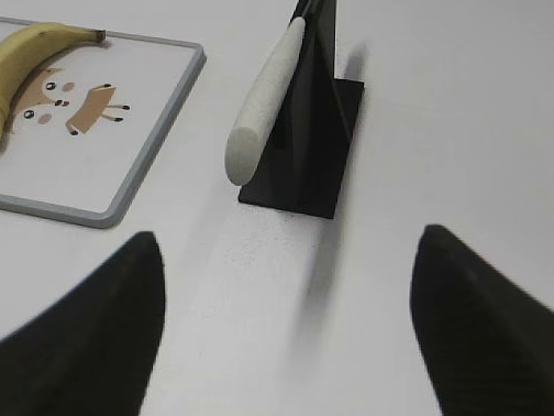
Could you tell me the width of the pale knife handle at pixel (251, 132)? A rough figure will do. 2 cm
